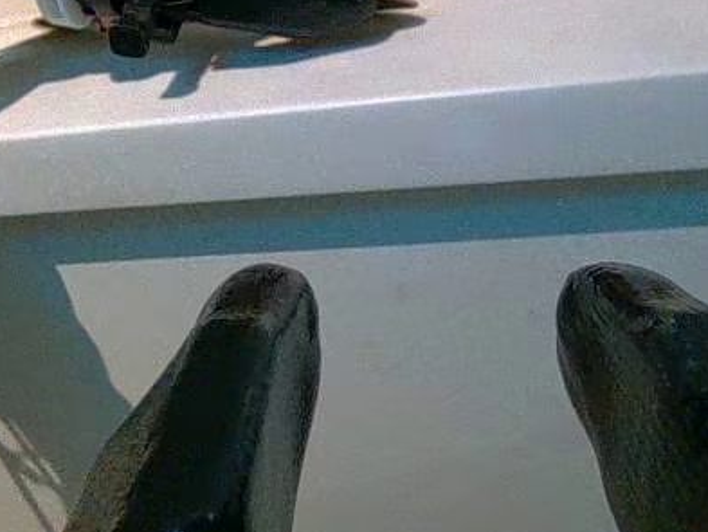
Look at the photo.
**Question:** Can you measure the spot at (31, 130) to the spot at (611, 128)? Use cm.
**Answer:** 20.4 cm

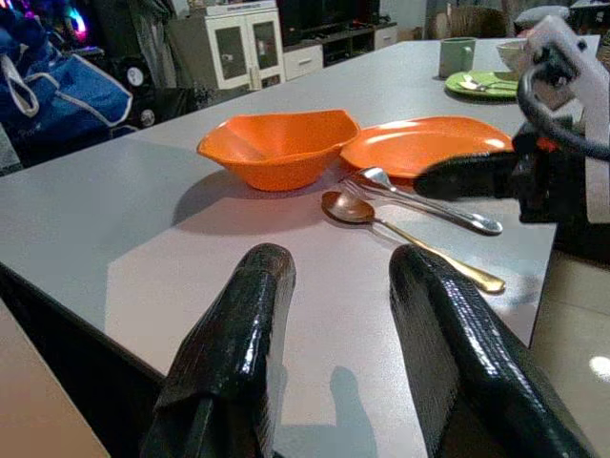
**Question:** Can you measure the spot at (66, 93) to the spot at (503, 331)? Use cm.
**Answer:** 86.6 cm

